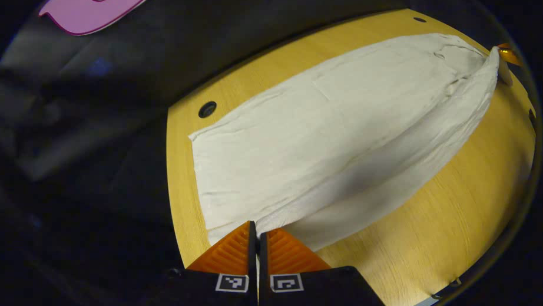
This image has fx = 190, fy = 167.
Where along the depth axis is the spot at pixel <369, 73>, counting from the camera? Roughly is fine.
roughly 0.30 m
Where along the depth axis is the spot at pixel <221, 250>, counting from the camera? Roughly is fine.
roughly 0.10 m
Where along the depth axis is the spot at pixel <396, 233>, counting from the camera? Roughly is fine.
roughly 0.18 m
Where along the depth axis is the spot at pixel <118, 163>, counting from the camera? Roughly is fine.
roughly 0.46 m
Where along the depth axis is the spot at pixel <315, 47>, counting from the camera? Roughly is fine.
roughly 0.39 m
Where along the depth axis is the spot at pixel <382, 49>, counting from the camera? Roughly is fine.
roughly 0.31 m
